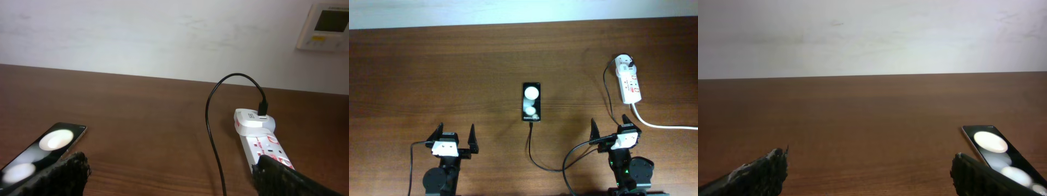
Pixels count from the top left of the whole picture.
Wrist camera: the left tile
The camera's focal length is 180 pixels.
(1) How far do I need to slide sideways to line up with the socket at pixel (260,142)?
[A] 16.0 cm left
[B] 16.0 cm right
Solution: [B]
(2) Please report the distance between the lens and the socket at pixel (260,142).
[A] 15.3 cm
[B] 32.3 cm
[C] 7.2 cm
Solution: [B]
